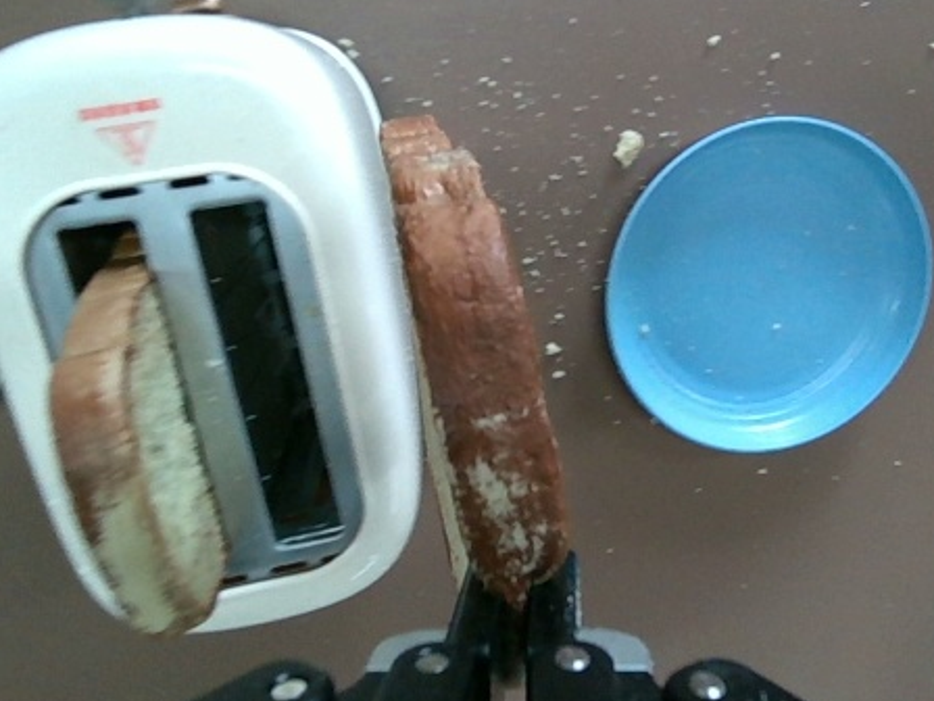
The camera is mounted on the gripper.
Question: If a spotlight crossed the photo starting at the left edge, would it light the blue plate at column 770, row 272 before or after lighting the centre?
Answer: after

Question: Dragging the blue plate at column 770, row 272 to the left in the image: toward the centre or away from the centre?
Answer: toward the centre

